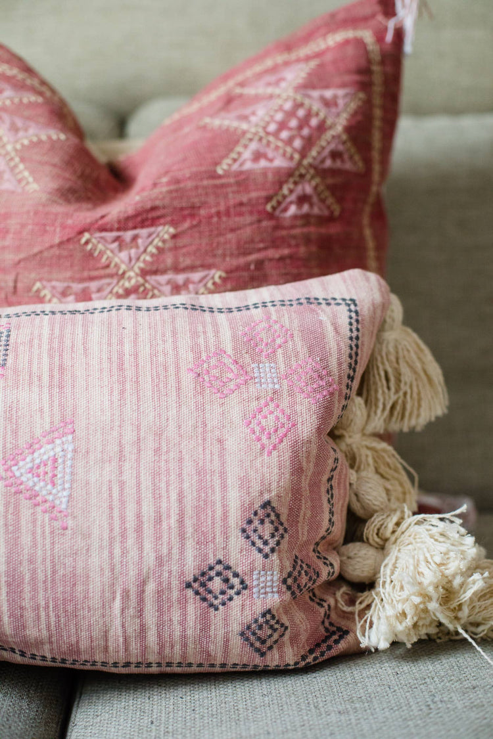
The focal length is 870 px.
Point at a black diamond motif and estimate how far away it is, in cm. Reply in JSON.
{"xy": [217, 584], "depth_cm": 51.3}
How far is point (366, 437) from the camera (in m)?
0.602
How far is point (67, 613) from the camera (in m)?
0.508
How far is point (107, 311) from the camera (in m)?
0.563
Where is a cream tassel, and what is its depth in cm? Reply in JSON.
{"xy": [401, 379], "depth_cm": 60.0}
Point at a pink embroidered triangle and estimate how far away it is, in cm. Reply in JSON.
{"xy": [75, 290], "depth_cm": 61.2}
